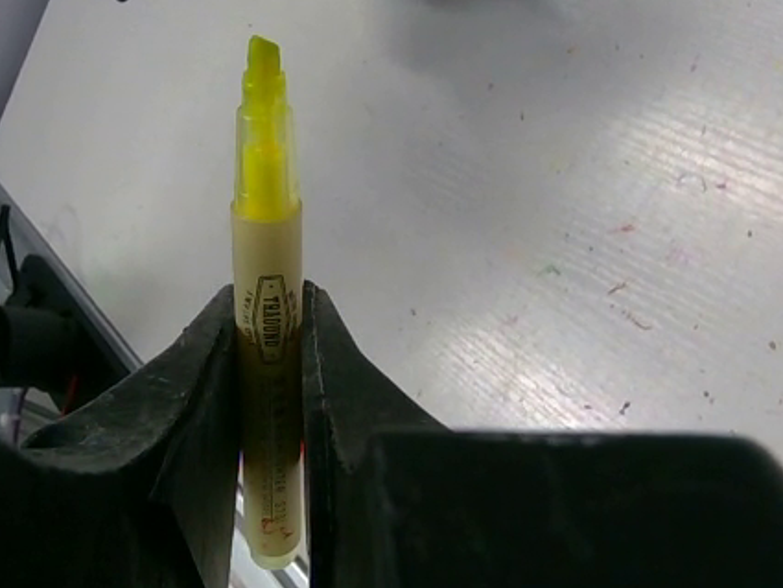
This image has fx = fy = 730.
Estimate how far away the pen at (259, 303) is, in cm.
11.4
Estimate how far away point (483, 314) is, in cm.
36.6
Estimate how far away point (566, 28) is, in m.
0.36
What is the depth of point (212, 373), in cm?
10.1
